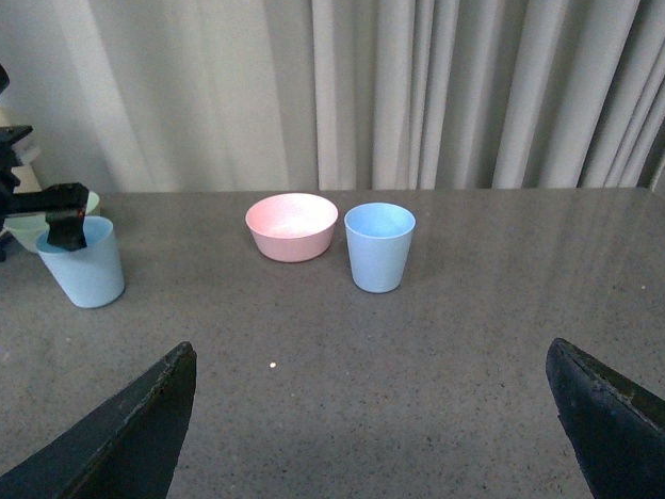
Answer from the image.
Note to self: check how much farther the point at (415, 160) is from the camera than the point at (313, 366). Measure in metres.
~0.298 m
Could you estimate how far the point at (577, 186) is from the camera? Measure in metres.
~0.726 m
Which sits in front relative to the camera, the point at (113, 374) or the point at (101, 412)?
the point at (101, 412)
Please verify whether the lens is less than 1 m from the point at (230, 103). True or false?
true
